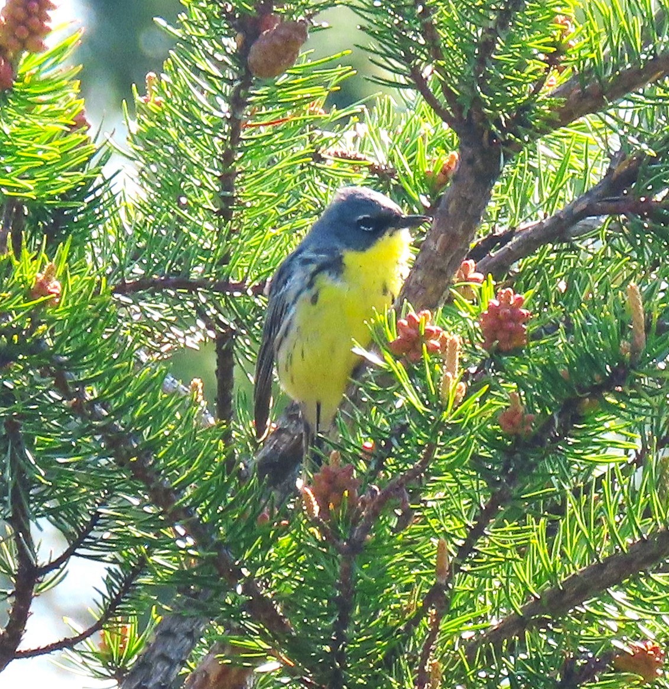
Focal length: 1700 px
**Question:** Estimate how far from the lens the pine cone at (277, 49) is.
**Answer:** Close to 0.546m.

